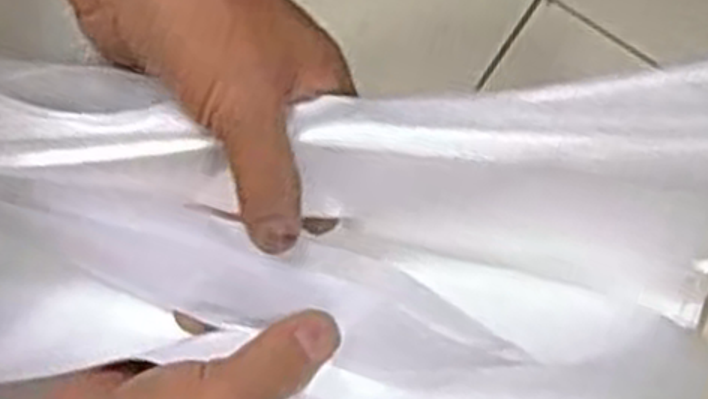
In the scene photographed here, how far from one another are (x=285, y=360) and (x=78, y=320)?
9.2 centimetres

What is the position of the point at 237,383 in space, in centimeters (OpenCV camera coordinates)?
(-4.1, 6.4, 40.3)

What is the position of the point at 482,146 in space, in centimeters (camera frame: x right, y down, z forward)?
(4.4, -1.8, 40.8)

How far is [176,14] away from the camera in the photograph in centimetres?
37.2

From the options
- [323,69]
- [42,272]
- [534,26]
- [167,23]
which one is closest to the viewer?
[167,23]

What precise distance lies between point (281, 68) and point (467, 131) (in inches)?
2.69

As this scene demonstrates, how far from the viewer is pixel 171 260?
0.43 m

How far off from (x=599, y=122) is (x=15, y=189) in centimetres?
20.8

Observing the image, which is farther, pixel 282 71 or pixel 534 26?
pixel 534 26

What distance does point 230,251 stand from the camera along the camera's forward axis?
42.7 centimetres

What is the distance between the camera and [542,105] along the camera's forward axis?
0.41 meters

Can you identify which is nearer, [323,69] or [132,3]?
[132,3]

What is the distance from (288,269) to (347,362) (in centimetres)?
4.2

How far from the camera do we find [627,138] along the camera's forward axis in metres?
0.40

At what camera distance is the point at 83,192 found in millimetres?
416

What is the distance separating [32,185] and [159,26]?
8.2 centimetres

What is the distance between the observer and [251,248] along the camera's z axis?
0.43 m

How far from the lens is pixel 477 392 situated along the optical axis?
43.2cm

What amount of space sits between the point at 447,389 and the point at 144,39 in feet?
0.56

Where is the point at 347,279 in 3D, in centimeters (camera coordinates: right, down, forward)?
(-0.3, 2.9, 42.6)

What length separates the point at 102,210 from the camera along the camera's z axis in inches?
16.53

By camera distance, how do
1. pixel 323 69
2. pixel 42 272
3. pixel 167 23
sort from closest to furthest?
pixel 167 23 → pixel 323 69 → pixel 42 272

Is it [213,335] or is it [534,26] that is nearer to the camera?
[213,335]
